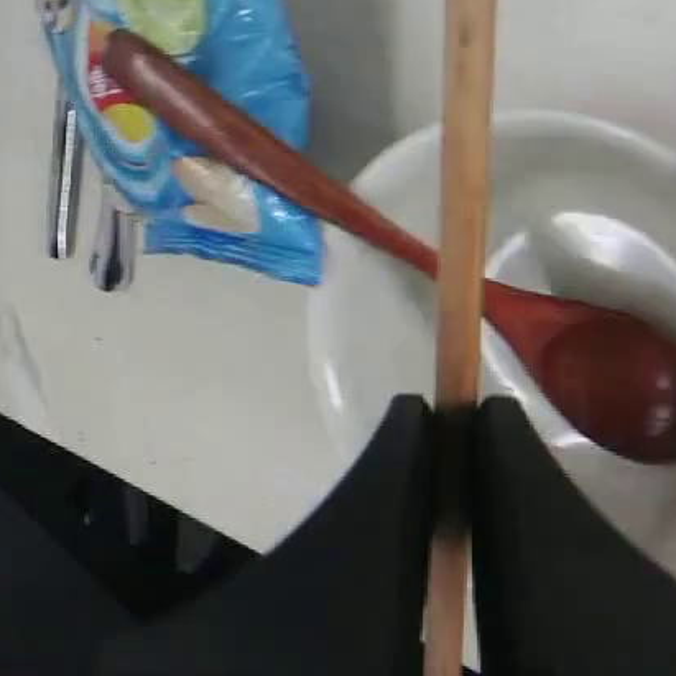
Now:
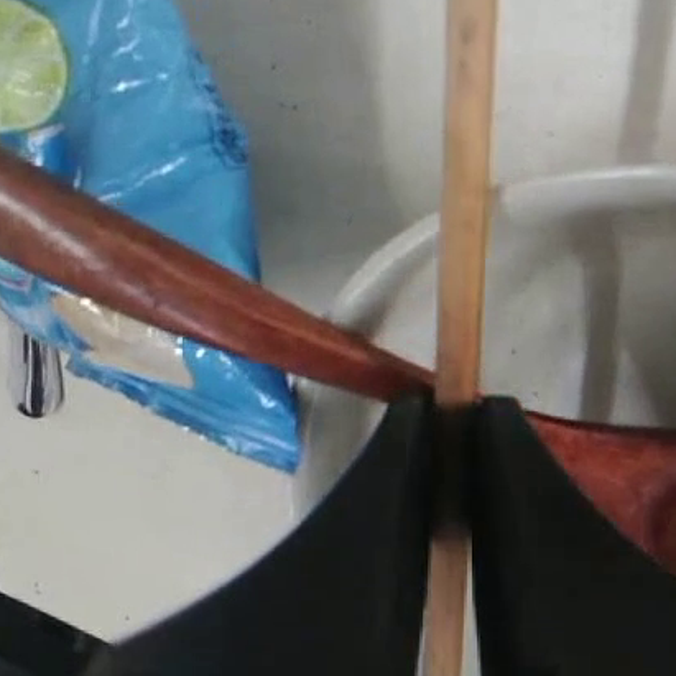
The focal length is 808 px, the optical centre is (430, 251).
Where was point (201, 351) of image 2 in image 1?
[271, 203]
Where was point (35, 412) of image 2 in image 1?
[108, 287]
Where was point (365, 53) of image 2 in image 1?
[391, 41]
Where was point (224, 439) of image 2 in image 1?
[269, 271]
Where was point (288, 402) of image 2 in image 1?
[315, 246]
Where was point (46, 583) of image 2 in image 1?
[91, 430]
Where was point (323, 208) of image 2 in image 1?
[348, 147]
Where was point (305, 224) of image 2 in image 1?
[333, 158]
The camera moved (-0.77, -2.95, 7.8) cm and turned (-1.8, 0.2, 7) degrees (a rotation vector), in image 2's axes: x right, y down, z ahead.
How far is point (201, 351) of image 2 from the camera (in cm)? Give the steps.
In image 1: (271, 203)
Lens distortion: small
With the camera's turn undone = (271, 203) rotated by (1.8, -0.2, -7) degrees = (262, 197)
Parallax in y = 197 − 351 = -154 px
Pixels from centre = 197 − 251 = -54 px
Depth = (focal length × move down − pixels from centre × move ahead) / parallax = (808 × (-2.95) − (-54) × 7.8) / (-154) = (-2383.6 − (-421.2)) / (-154) = -1962.4 / (-154) = 12.7 cm
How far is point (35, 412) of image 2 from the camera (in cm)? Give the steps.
In image 1: (108, 287)
Lens distortion: small
With the camera's turn undone = (108, 287) rotated by (1.8, -0.2, -7) degrees = (111, 301)
Parallax in y = 301 − 412 = -111 px
Pixels from centre = 301 − 251 = 50 px
Depth = (focal length × move down − pixels from centre × move ahead) / parallax = (808 × (-2.95) − 50 × 7.8) / (-111) = (-2383.6 − 390) / (-111) = -2773.6 / (-111) = 25.0 cm
